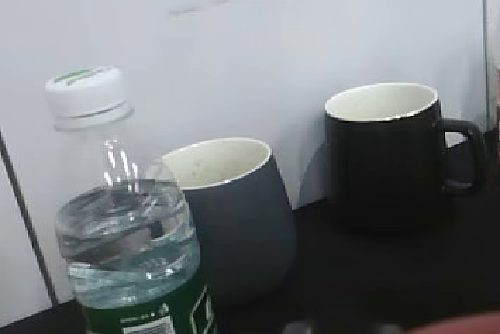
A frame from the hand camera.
### Supposing the image were spun a quarter turn twice, would the cup lie to the right or left of the black mug?
Right

### If the robot grabbed at the view's centre and missed the black mug, which way should the next attempt move, right or left?
Right

### With y measured downward from the top of the image, whose center has the higher y number, the cup or the black mug?
The cup

